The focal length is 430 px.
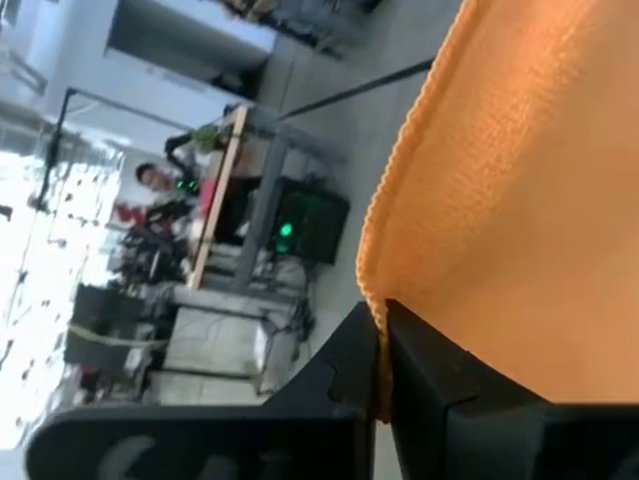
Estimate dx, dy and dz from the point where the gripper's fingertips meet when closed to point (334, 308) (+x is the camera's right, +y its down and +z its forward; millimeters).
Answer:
(82, 399, 2527)

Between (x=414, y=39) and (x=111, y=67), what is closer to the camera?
(x=414, y=39)

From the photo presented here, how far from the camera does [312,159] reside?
3.163 m

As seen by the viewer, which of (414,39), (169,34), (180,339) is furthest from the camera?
(169,34)

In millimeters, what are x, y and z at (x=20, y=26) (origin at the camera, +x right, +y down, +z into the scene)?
(-2177, -1558, 3211)

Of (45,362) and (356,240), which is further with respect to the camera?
(45,362)

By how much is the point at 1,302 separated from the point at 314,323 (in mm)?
2254

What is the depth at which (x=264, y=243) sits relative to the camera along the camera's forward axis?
278.7 cm

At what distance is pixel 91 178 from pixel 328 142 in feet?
5.953

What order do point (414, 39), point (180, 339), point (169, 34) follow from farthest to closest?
point (169, 34) → point (180, 339) → point (414, 39)

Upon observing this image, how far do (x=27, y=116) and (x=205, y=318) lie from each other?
1964 millimetres

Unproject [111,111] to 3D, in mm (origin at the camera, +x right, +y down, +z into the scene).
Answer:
(-1601, -989, 3370)

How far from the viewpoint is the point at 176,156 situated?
10.794 ft

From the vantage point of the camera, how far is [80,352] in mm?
2811

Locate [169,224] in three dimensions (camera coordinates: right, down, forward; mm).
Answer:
(-1110, -113, 3246)

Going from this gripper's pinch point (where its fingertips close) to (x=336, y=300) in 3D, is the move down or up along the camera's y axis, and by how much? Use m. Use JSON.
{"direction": "down", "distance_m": 0.352}

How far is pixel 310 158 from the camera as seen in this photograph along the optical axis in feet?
10.366

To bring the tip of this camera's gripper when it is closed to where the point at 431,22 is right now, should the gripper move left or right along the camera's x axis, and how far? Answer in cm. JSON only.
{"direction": "right", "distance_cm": 63.1}

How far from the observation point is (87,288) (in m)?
2.861

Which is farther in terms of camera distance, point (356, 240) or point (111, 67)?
point (111, 67)

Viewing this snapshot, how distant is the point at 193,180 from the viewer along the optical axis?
128.99 inches

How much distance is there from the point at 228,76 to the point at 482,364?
14.585 feet

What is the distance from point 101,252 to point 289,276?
4.767ft

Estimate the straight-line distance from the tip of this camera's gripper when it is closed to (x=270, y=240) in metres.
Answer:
2.686

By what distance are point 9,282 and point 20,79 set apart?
1.470 m

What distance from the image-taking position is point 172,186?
347.0 centimetres

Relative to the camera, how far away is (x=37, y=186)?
10.465 ft
